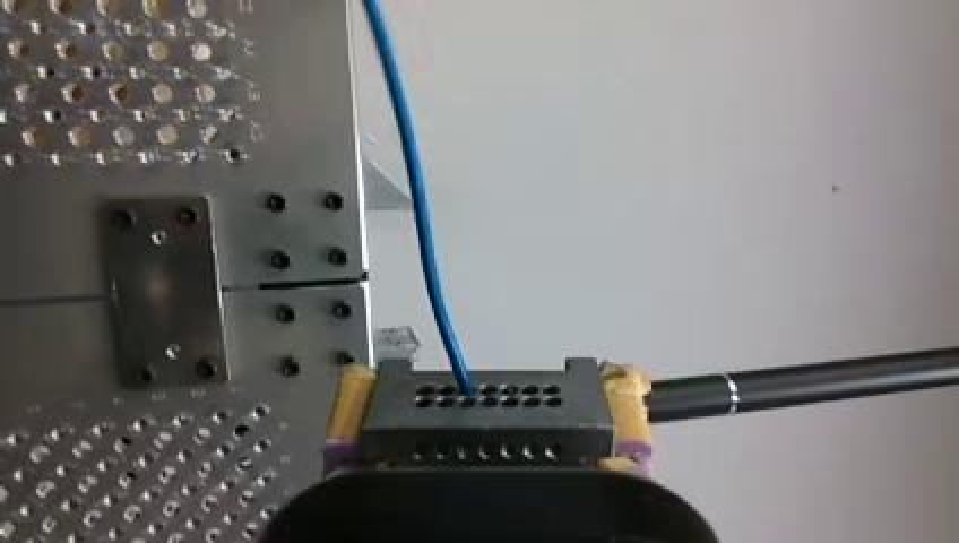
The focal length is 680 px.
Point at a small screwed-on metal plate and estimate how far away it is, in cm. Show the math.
Location: (157, 231)
Edges: (153, 201), (176, 383)
Size in the image = sqrt((176 - 153)**2 + (383 - 201)**2) = 183 px
Physical size ~ 9.5 cm
Distance = focal length * physical size / size in the image = 680 * 9.5 / 183 = 35.3 cm
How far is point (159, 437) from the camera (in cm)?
37.1
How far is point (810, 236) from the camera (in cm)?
121.7
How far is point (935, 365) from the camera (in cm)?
52.7
